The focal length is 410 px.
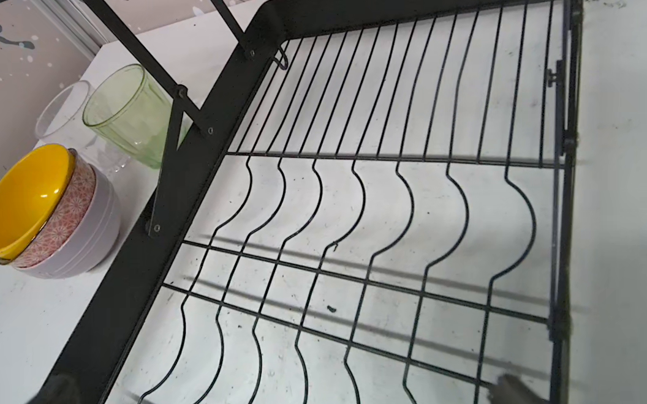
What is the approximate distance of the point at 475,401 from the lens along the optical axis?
23.9 cm

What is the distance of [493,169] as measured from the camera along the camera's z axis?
293mm

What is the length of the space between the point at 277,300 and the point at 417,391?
10.4 cm

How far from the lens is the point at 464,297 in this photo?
262 millimetres

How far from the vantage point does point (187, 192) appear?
1.172 ft

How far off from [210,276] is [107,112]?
23.8 centimetres

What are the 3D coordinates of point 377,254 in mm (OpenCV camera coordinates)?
(34, 31, 279)

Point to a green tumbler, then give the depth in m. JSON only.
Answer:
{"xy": [125, 111], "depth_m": 0.387}

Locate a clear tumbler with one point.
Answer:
(62, 111)

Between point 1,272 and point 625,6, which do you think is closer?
point 625,6

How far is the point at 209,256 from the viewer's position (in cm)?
34.2

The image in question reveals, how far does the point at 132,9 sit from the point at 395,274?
68.7cm

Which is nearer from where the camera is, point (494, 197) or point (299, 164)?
point (494, 197)

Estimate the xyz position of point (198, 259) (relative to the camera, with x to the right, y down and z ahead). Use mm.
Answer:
(-106, 45, 346)

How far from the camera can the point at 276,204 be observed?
0.33 m

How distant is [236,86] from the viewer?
1.299ft

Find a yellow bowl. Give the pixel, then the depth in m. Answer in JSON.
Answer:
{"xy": [29, 205], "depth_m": 0.381}

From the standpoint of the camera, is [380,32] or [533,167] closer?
[533,167]

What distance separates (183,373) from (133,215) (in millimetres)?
200

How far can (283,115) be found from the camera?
38.6 cm
